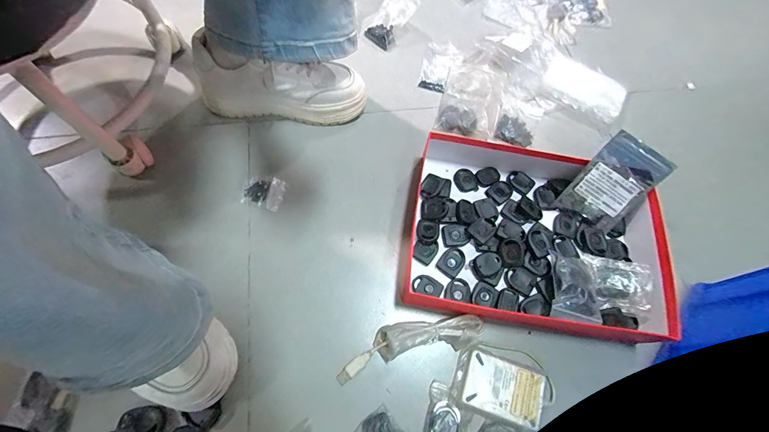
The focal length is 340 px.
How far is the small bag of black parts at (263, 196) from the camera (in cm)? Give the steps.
Edges: (244, 189), (282, 201)
Actual span ≈ 5.7 cm
Span in the image = √((282 − 244)² + (201 − 189)²) = 40 px
Distance from the camera = focal length × actual span ÷ span in the image = 340 × 5.7 ÷ 40 = 48.5 cm
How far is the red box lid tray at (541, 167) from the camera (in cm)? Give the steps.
Edges: (403, 218), (674, 266)
Actual span ≈ 36.9 cm
Span in the image = √((674 − 403)² + (266 − 218)²) = 275 px
Distance from the camera = focal length × actual span ÷ span in the image = 340 × 36.9 ÷ 275 = 45.6 cm
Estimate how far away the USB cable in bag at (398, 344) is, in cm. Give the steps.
Edges: (336, 375), (481, 331)
Actual span ≈ 18.4 cm
Span in the image = √((481 − 336)² + (375 − 331)²) = 152 px
Distance from the camera = focal length × actual span ÷ span in the image = 340 × 18.4 ÷ 152 = 41.2 cm
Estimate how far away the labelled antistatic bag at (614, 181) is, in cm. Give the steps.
Edges: (648, 146), (585, 218)
Actual span ≈ 13.3 cm
Span in the image = √((648 − 585)² + (218 − 146)²) = 96 px
Distance from the camera = focal length × actual span ÷ span in the image = 340 × 13.3 ÷ 96 = 47.1 cm
